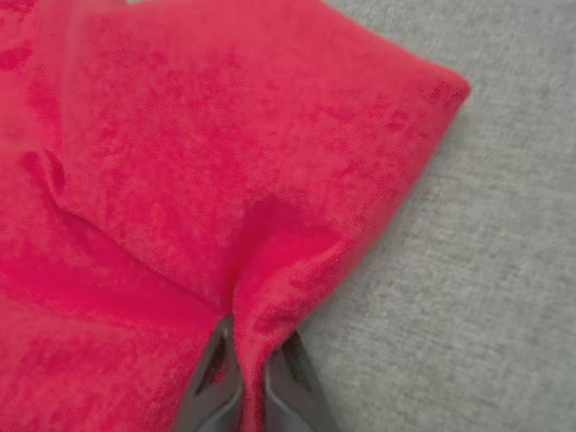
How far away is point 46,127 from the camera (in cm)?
12.7

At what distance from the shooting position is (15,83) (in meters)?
0.140

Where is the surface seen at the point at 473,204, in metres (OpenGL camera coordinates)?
(0.038, 0.002, -0.096)

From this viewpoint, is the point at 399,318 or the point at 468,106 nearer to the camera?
the point at 399,318

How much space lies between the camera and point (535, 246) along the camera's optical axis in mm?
88

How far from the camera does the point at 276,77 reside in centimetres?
10.3

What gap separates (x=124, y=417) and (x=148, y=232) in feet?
0.136

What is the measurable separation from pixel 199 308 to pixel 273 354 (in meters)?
0.024

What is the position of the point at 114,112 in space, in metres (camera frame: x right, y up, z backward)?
(-0.042, 0.025, -0.106)

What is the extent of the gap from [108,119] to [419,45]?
8.4 centimetres

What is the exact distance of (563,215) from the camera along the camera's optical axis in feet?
0.297

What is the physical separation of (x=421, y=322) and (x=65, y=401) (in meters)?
0.076

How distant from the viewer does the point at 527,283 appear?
0.278 ft

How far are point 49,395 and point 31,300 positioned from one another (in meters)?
0.026

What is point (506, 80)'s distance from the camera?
11.3 cm

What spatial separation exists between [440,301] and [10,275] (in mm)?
101

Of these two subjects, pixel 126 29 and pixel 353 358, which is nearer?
pixel 353 358

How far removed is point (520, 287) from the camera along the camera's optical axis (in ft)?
0.277

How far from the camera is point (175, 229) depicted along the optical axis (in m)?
0.099

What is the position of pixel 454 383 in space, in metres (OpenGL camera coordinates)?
(0.030, -0.030, -0.079)
